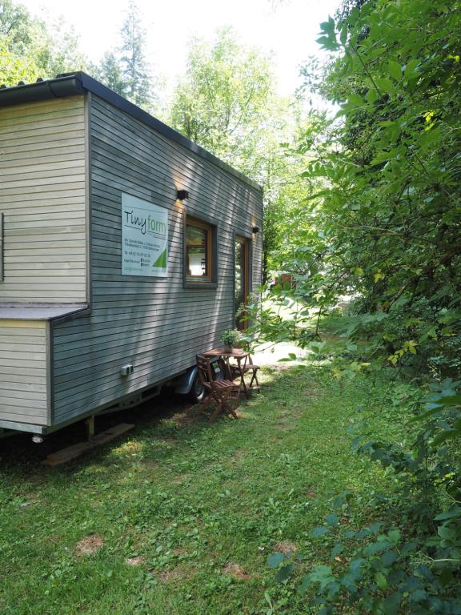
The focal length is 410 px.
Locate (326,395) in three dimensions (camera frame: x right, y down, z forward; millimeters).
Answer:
(1504, 1367, 6359)

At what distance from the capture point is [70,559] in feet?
8.27

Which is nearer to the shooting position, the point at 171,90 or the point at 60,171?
the point at 60,171

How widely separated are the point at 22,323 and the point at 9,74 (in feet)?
35.8

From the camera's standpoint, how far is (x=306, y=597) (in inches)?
84.8

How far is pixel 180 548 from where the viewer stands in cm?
264

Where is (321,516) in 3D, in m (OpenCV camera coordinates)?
(0.65, 1.49, 2.91)

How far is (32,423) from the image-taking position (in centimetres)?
331

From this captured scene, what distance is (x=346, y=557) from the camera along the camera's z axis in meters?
2.42

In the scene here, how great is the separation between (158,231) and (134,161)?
2.84ft

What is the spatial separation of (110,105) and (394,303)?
3.67 meters

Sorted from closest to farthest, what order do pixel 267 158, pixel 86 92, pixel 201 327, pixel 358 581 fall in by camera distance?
1. pixel 358 581
2. pixel 86 92
3. pixel 201 327
4. pixel 267 158

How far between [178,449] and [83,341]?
1.54m

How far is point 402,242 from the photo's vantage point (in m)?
1.51

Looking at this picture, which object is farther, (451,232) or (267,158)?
(267,158)

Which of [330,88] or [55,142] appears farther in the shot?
[55,142]

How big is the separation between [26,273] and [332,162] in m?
3.38

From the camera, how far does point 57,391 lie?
334cm

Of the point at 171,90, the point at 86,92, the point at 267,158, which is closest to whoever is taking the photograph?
the point at 86,92

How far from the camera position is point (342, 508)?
9.82 feet

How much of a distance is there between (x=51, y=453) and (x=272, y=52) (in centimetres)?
2168

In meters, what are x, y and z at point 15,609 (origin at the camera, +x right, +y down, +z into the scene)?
(-1.11, 1.57, 2.11)

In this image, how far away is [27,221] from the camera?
3988 millimetres
